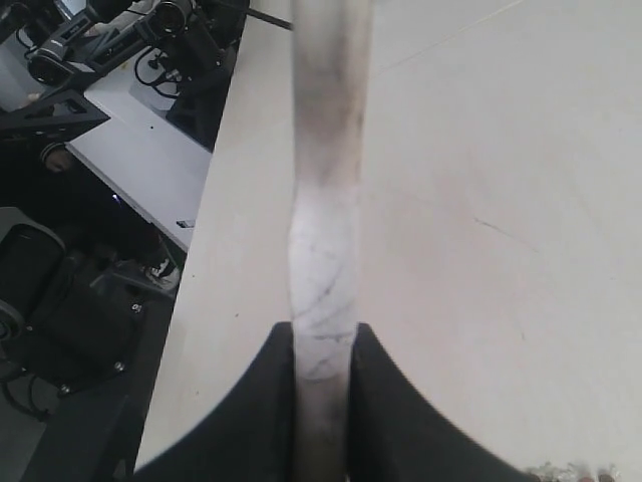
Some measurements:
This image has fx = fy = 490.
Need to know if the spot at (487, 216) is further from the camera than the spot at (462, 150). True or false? false
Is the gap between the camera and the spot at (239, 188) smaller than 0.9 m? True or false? true
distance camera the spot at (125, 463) 0.438 m
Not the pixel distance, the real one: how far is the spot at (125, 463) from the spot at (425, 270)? 0.312 m
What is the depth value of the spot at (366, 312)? 0.425 m
